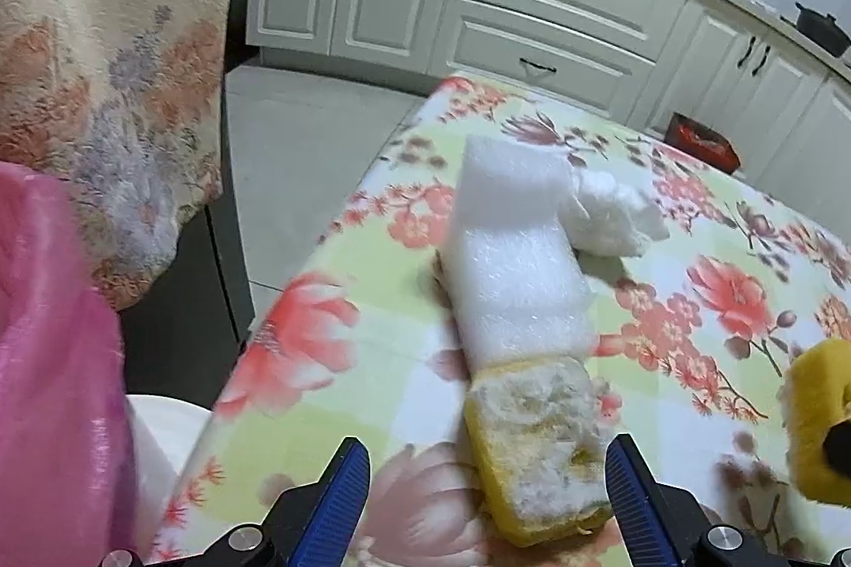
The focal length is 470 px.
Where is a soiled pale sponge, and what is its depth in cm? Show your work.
Pixel: (538, 434)
Endpoints: (477, 465), (609, 432)
Apparent size = √((609 - 477)² + (465 - 432)²) = 136 px
True size ≈ 4.8 cm
Depth = focal length × true size / apparent size = 470 × 4.8 / 136 = 16.6 cm
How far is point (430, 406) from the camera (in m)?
0.186
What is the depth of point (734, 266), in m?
0.315
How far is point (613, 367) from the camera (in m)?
0.223
